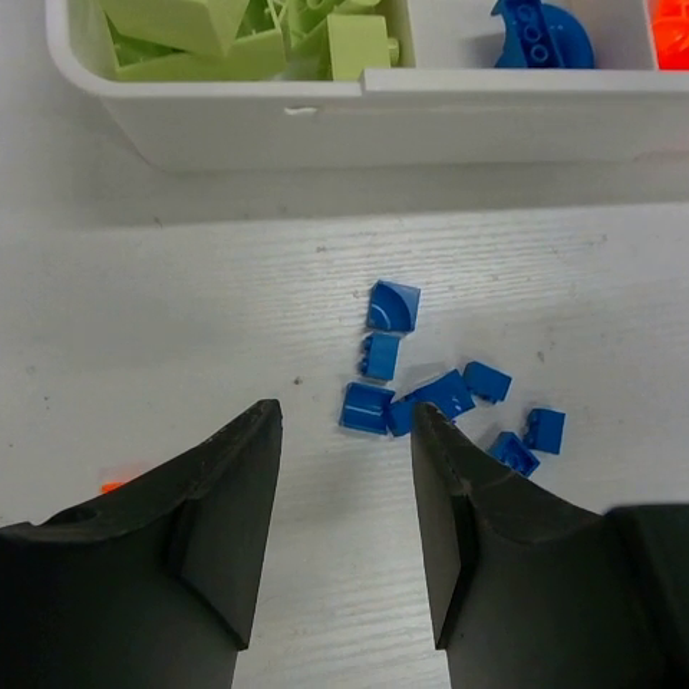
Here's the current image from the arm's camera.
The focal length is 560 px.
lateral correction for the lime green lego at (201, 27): left
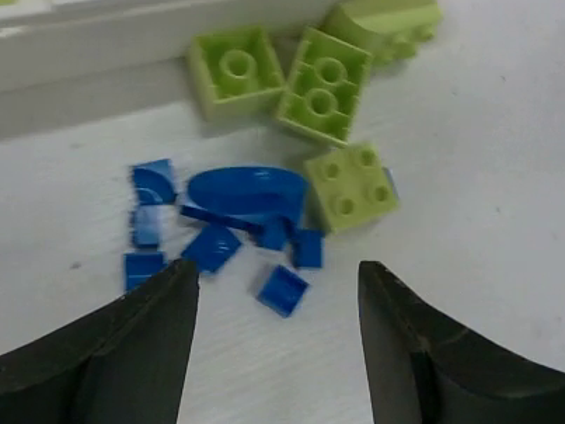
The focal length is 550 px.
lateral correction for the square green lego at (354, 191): right
